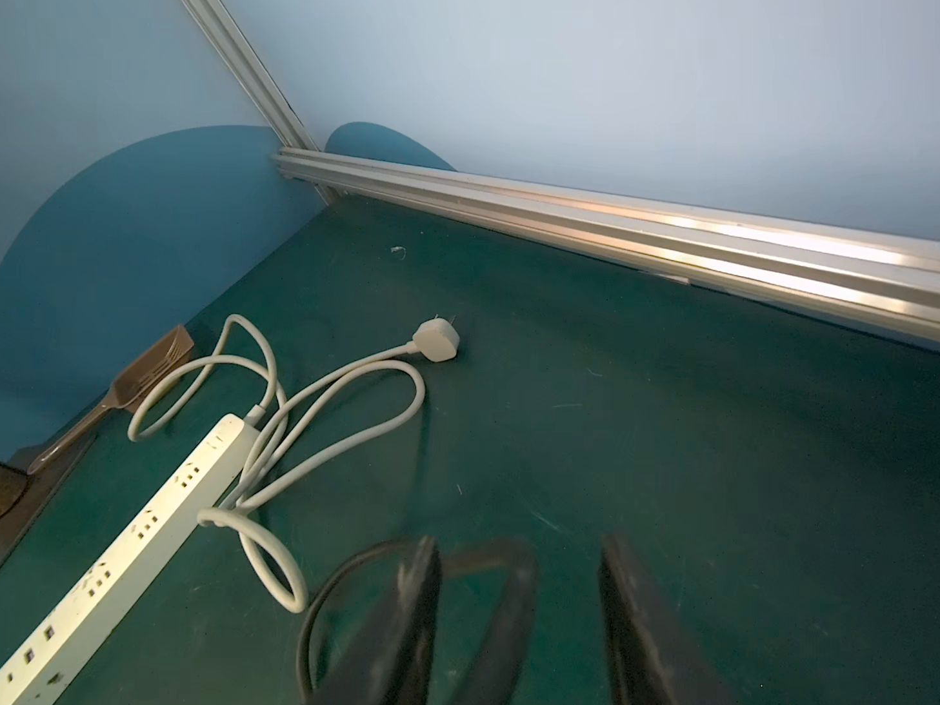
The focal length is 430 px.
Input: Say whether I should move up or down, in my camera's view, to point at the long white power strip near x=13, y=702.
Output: Down.
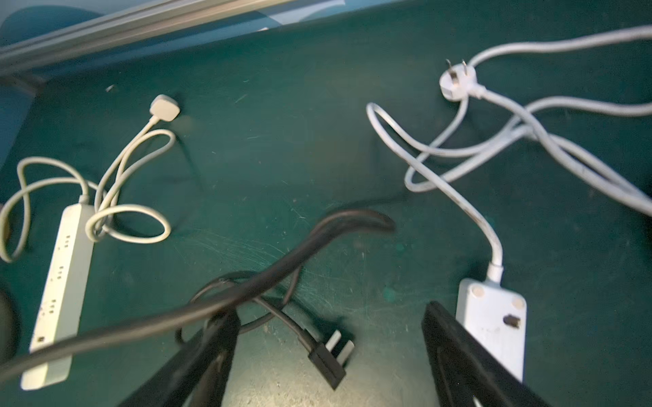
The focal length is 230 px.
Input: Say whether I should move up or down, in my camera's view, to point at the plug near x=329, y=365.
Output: Down.
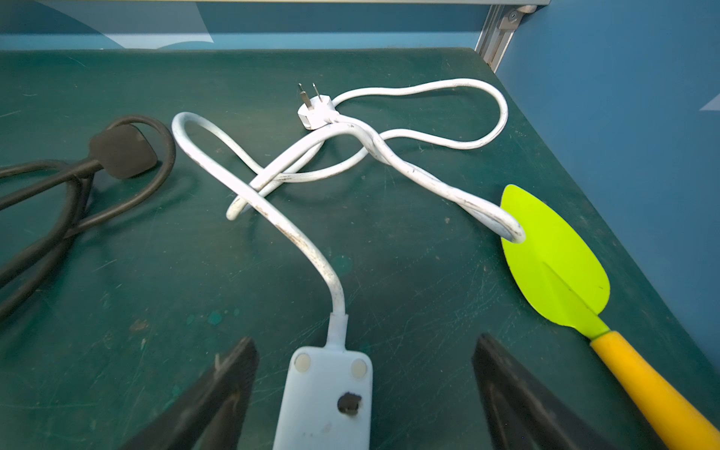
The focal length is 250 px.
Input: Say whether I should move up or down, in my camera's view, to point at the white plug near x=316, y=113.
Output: Up.
